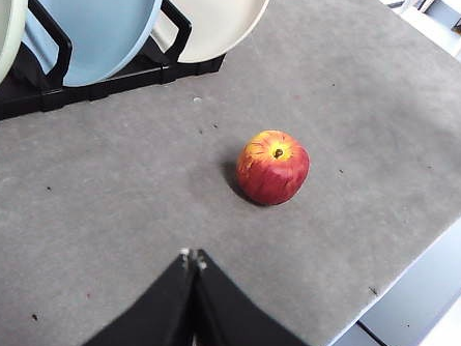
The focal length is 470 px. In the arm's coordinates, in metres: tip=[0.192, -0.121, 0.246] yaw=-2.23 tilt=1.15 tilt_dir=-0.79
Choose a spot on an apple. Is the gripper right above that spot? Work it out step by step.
Apple: at (274, 167)
Going straight down, the gripper lands: below the picture
Offset right in the picture ≈ 0.134 m
Offset up in the picture ≈ 0.248 m
Picture right, in the arm's axes = (cos(yaw), sin(yaw)) = (cos(-2.23), sin(-2.23)) = (-0.612, -0.790)
Picture up, in the arm's axes = (-sin(yaw), cos(yaw)) = (0.790, -0.612)
Move = offset right * picture right + offset up * picture up = 0.134 * (-0.612, -0.790) + 0.248 * (0.790, -0.612) = (0.114, -0.258) m
New position = tip + move = (0.192, -0.121) + (0.114, -0.258) = (0.306, -0.379) m
Length of the move = sqrt(0.114^2 + (-0.258)^2) = 0.282 m
Lined up (within 0.02 m)? 0.282 >= 0.02, so no
